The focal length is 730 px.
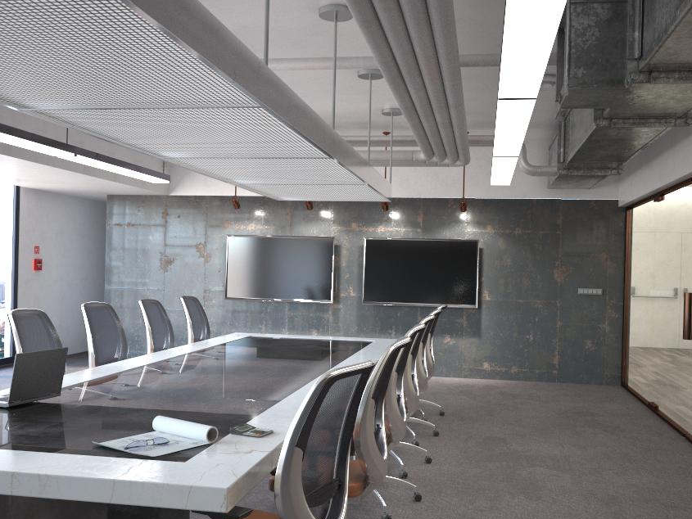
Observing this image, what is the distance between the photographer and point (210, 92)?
344 centimetres

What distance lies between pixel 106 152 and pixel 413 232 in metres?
4.22

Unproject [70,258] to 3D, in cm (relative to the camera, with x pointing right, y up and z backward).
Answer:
(-443, 2, -1180)

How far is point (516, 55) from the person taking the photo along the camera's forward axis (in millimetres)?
3147

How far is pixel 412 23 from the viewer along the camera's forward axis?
12.5 ft

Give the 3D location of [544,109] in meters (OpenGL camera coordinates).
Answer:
(2.23, 1.69, -8.13)

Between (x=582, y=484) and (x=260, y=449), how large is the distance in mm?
3087

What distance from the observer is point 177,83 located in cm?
327

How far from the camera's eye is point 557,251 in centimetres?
996

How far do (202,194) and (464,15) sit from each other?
6.47 metres

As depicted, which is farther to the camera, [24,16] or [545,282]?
[545,282]

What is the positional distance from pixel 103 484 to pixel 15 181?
8147mm

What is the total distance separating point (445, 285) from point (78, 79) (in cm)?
740

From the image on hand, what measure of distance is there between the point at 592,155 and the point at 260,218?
17.1 feet

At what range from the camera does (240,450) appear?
2.97m

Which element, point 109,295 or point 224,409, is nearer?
point 224,409

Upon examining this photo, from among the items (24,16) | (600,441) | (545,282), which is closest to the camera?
(24,16)

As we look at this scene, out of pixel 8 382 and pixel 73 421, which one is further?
pixel 8 382

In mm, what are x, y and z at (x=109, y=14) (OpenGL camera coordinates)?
(-768, 796, -2398)

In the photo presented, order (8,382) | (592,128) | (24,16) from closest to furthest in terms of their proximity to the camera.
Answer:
(24,16) → (592,128) → (8,382)

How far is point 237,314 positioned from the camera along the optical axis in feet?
35.4

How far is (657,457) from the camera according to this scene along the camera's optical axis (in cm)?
595

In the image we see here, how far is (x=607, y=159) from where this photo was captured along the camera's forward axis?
287 inches
